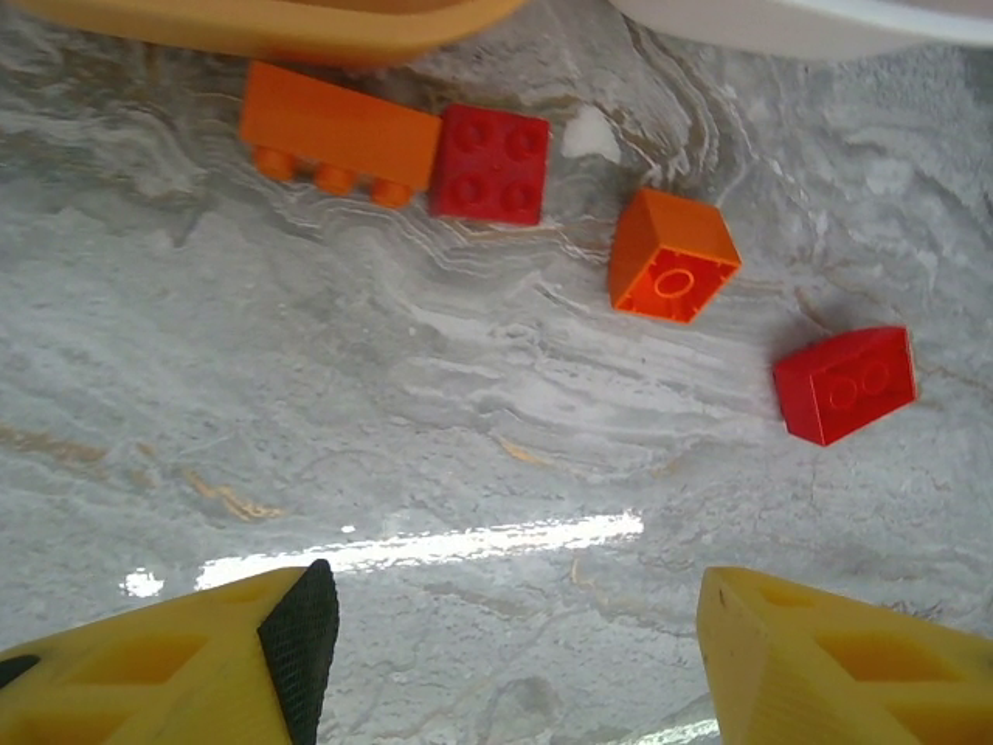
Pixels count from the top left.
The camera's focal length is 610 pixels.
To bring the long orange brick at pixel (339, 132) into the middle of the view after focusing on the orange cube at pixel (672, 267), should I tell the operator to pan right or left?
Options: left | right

left

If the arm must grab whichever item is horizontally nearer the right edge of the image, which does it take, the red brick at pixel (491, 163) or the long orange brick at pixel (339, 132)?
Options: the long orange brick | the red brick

the red brick

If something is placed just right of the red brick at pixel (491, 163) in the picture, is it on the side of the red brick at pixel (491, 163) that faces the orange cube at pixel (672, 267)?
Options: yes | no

yes

